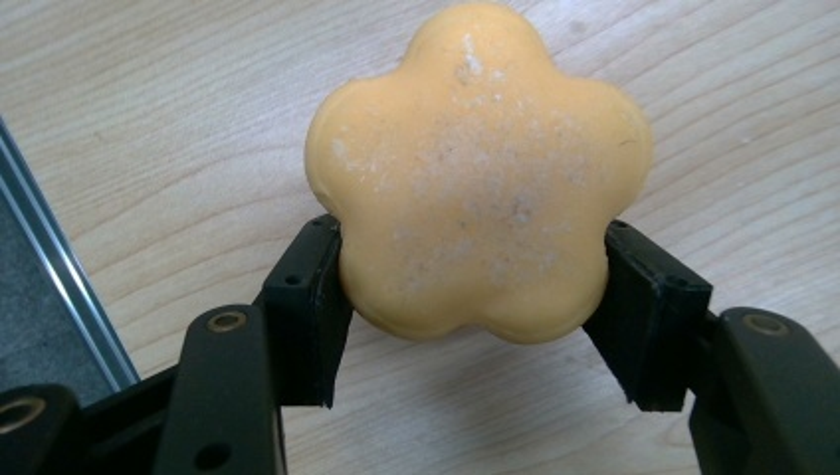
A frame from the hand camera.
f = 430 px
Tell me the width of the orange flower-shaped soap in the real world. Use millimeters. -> approximately 60 mm
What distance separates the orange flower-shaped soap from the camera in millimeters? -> approximately 72 mm
